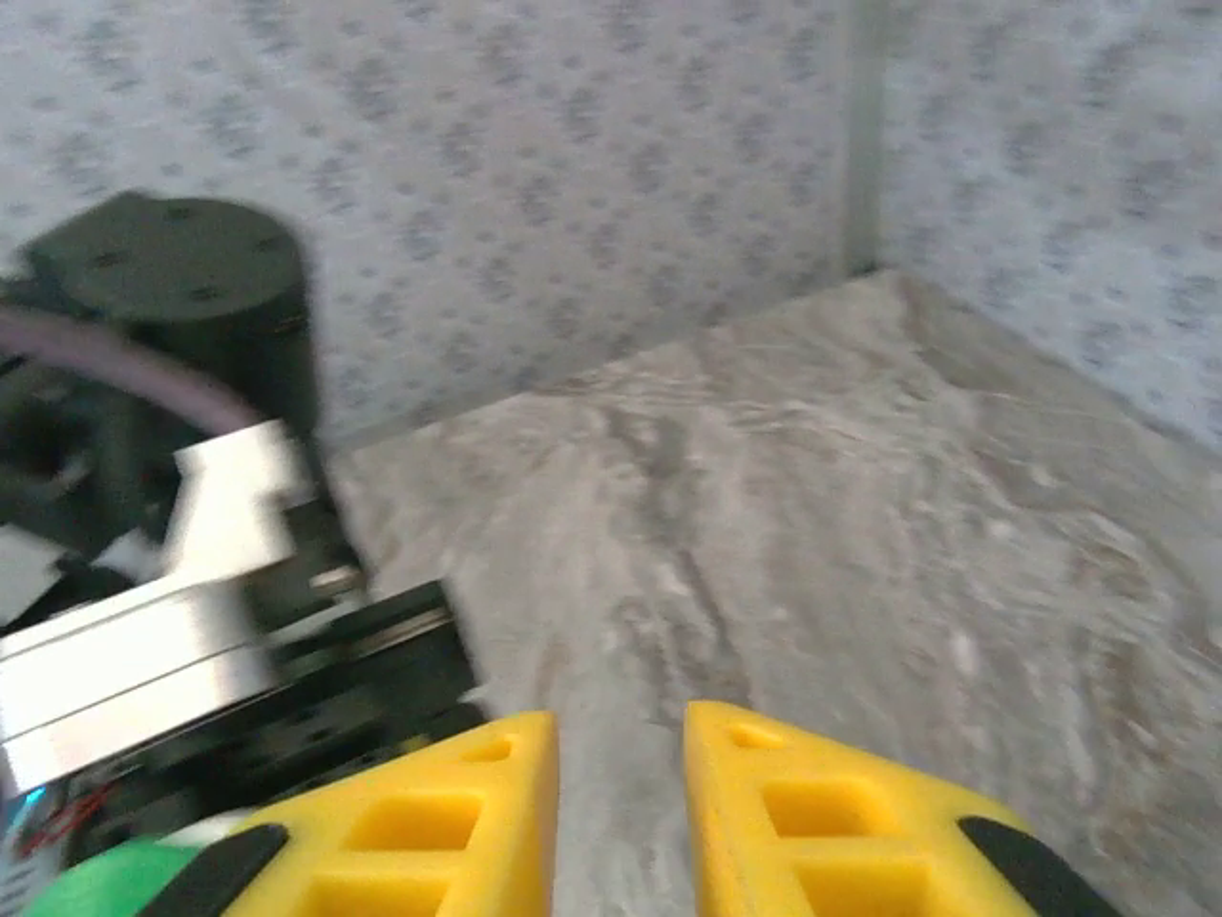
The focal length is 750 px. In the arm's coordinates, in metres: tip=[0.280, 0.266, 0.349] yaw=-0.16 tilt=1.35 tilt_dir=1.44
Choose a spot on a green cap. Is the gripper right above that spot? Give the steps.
Green cap: pixel (77, 887)
Spot straight below the gripper: below the picture
Offset right in the picture ≈ -0.076 m
Offset up in the picture ≈ -0.008 m, ignoring height (the point only appears above the landing spot because of the viewpoint)
Picture right, in the arm's axes = (cos(yaw), sin(yaw)) = (cos(-0.16), sin(-0.16)) = (0.987, -0.159)
Picture up, in the arm's axes = (-sin(yaw), cos(yaw)) = (0.159, 0.987)
Move = offset right × picture right + offset up × picture up = -0.076 × (0.987, -0.159) + (-0.008) × (0.159, 0.987) = (-0.076, 0.004) m
New position = tip + move = (0.280, 0.266) + (-0.076, 0.004) = (0.204, 0.270) m
Distance to move = √((-0.076)² + 0.004²) = 0.076 m
Lined up (within 0.02 m)? 0.076 ≥ 0.02, so no
